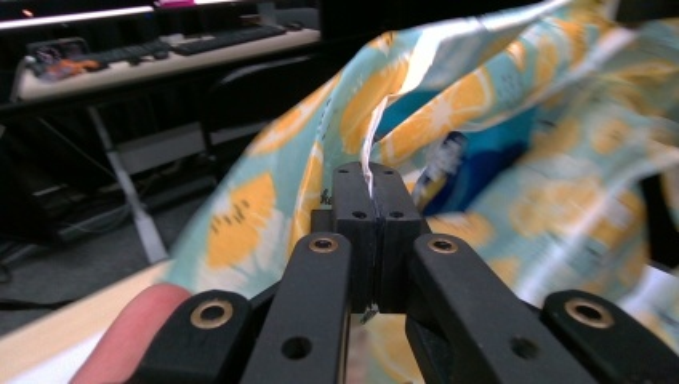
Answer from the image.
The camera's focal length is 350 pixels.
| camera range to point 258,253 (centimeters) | 14.1 |
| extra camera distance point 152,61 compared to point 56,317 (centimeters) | 72.0 |
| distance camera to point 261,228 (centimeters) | 14.2 |
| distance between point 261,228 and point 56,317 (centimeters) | 42.6 |
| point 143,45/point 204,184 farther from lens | point 204,184 |
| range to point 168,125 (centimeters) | 175.4 |
